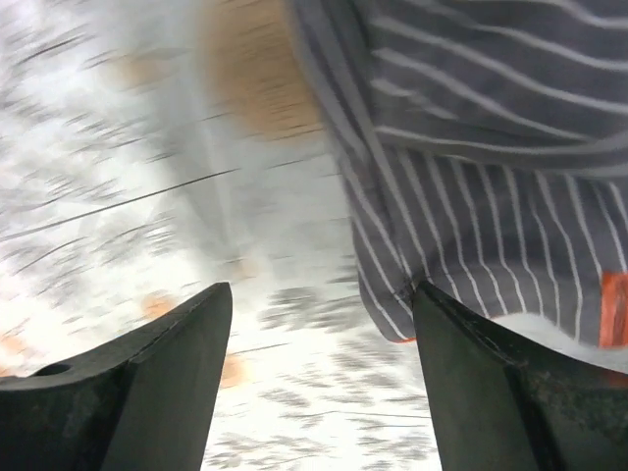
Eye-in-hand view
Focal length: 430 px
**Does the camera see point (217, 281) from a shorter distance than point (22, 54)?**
Nope.

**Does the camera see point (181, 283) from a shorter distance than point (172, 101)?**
Nope.

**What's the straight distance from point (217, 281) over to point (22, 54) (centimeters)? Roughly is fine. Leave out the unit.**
10

